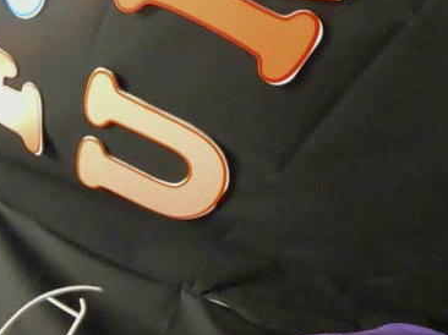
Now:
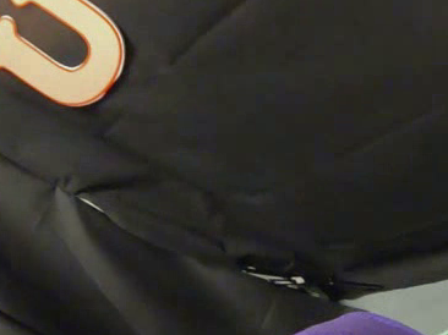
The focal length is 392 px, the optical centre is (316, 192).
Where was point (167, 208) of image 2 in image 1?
[300, 298]
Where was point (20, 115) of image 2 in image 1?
[129, 226]
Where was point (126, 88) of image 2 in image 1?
[237, 198]
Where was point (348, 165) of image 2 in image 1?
out of view
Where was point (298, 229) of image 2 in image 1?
[438, 301]
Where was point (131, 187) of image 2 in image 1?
[260, 283]
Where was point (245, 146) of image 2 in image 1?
[375, 235]
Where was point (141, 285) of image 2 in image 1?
out of view
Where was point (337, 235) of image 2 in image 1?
out of view
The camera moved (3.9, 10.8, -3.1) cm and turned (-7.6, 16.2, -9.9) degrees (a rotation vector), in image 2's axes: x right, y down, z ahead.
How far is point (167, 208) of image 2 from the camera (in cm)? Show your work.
Match in image 1: (300, 298)
Lens distortion: too large to triangulate
Estimated depth ≈ 108.0 cm
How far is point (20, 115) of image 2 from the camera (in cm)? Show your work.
Match in image 1: (129, 226)
Lens distortion: too large to triangulate
Estimated depth ≈ 75.9 cm
